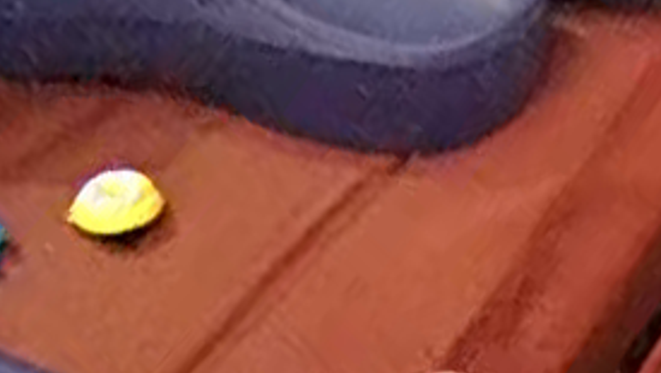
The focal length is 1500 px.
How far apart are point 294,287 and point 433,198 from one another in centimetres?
4.9

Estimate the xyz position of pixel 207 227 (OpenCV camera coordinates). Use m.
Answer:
(-0.035, 0.012, 0.440)

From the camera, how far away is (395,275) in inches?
16.81

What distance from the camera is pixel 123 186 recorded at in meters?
0.44

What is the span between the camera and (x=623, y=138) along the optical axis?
0.47m

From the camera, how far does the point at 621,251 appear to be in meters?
0.45

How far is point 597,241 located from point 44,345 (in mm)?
164

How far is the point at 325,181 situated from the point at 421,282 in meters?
0.04

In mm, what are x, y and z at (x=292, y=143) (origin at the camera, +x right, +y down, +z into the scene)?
(-11, -13, 455)

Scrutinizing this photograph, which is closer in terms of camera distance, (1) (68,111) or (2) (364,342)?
(2) (364,342)

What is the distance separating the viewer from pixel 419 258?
0.43 meters

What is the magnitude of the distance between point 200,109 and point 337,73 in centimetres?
4.7

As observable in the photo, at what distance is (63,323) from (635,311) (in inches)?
6.80

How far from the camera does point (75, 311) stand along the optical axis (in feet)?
1.40

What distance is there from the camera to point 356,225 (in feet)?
1.43

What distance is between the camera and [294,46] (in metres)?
0.44

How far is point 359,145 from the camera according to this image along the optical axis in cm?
44.9

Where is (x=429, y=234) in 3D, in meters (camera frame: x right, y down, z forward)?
(0.028, 0.014, 0.433)

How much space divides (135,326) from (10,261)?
4.1 centimetres
